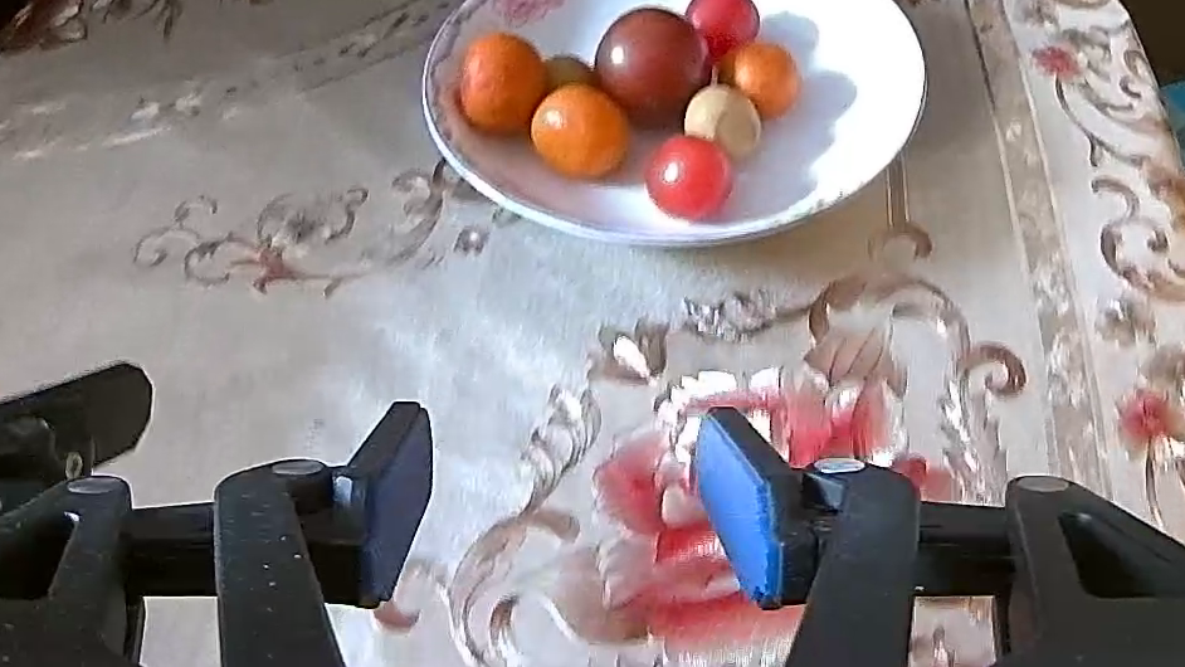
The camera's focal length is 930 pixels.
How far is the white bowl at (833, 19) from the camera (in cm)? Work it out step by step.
Real size ≈ 18.3 cm
Opposite edges: (420, 97), (927, 77)
Size in pixels = √((927 − 420)² + (97 − 77)²) = 507 px
Distance = focal length × real size ÷ size in pixels = 930 × 18.3 ÷ 507 = 33.6 cm
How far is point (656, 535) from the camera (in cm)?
24.7
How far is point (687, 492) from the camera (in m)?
0.26
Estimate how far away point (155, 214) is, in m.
0.35
